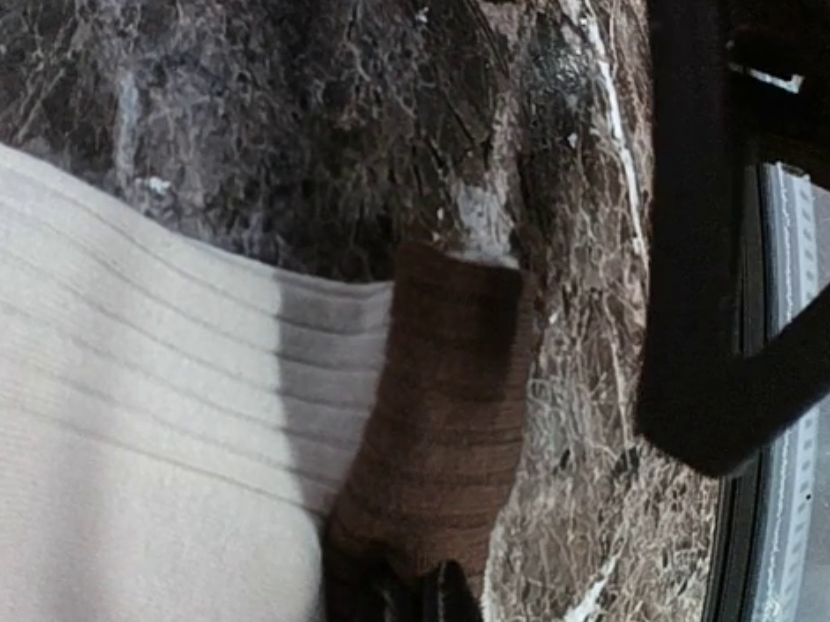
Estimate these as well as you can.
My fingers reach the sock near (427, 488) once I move 0.1 cm right, 1.8 cm up and 0.6 cm forward.
